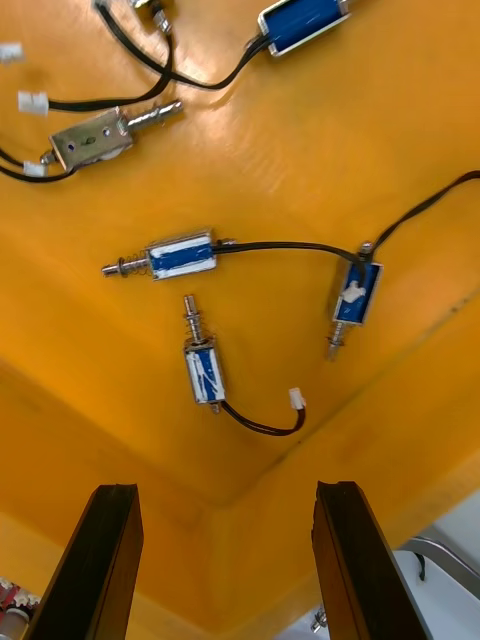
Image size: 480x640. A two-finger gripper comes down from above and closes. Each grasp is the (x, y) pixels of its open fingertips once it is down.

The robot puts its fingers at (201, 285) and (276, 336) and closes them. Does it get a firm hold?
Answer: No

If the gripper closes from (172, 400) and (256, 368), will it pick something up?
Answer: Yes

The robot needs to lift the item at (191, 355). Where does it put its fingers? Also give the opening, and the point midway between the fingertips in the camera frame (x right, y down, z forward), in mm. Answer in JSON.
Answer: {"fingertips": [[165, 361], [242, 348]], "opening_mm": 39, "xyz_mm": [-13, 22, 194]}

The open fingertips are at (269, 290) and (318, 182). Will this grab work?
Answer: Yes

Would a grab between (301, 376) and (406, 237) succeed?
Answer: No

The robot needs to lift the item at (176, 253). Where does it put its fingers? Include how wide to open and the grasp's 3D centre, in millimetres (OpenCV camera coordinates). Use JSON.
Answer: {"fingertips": [[239, 277], [272, 200]], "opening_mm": 37, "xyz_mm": [11, -31, 173]}

